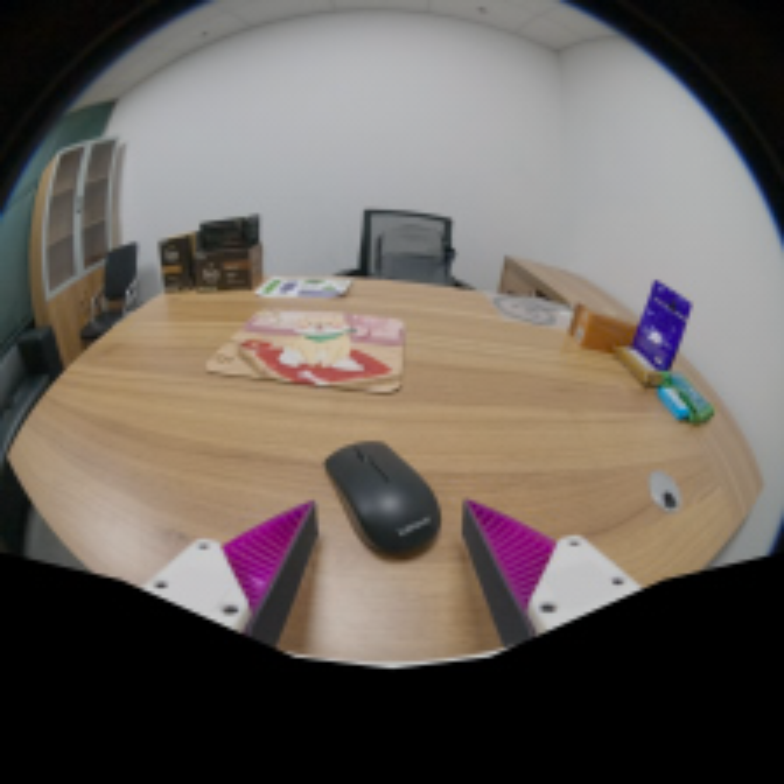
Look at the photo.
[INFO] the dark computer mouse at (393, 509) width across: 0.06m.
